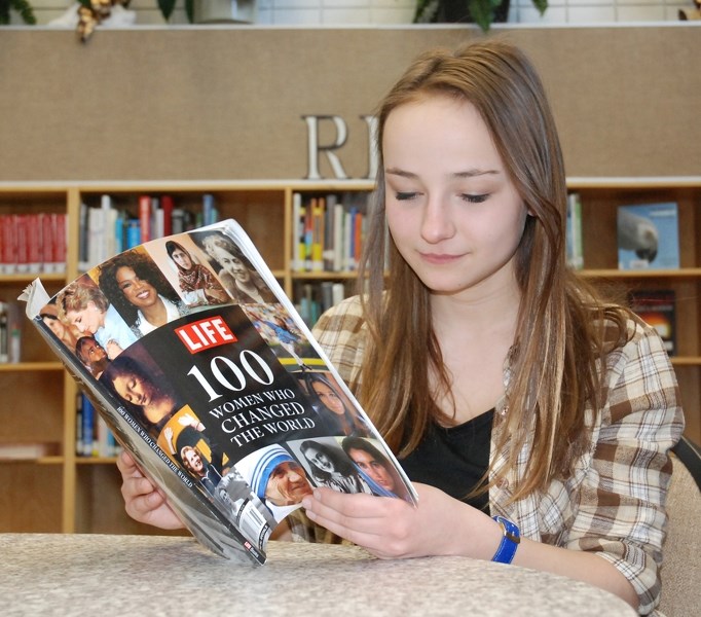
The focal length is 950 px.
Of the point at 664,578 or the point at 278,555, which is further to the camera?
the point at 664,578

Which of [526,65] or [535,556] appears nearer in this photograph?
[535,556]

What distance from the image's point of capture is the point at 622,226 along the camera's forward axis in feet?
13.6

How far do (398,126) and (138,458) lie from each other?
2.04 feet

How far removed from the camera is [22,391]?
171 inches

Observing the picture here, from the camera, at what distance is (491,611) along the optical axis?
2.04ft

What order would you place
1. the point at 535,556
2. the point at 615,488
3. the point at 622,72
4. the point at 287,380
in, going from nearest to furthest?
the point at 287,380
the point at 535,556
the point at 615,488
the point at 622,72

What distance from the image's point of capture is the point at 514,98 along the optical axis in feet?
4.32

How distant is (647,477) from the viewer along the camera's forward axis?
1.24m

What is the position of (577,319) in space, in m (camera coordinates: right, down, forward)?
(0.34, 0.02, 1.41)

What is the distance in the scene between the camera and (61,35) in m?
4.07

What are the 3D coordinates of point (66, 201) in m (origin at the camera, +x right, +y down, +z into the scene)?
(-1.30, -0.49, 4.34)

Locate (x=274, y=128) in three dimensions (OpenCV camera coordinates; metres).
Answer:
(-0.32, -0.77, 4.07)

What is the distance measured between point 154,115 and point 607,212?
206 cm

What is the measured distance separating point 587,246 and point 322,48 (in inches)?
58.4

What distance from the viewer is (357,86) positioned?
4.06 meters

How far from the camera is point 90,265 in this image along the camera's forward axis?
4.03 metres

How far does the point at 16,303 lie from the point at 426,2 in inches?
88.9

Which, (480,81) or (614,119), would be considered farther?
(614,119)

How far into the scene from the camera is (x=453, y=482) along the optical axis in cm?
136

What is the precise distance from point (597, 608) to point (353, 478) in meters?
0.28

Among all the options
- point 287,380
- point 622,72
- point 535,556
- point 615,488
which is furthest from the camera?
point 622,72

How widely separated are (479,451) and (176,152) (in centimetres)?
298
